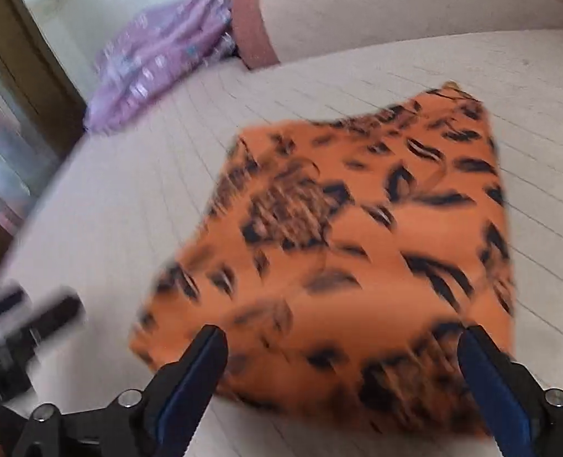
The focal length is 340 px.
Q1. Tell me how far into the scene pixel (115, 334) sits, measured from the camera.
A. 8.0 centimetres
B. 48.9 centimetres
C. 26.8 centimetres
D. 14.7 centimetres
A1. C.

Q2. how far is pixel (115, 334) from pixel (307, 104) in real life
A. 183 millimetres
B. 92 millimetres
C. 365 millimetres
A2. C.

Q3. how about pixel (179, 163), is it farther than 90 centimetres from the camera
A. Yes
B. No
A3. B.

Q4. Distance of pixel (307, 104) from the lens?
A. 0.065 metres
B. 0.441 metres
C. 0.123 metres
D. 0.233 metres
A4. B.

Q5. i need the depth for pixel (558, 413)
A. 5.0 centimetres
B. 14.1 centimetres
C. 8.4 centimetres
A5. A.

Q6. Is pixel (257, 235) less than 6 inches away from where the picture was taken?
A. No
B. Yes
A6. A.

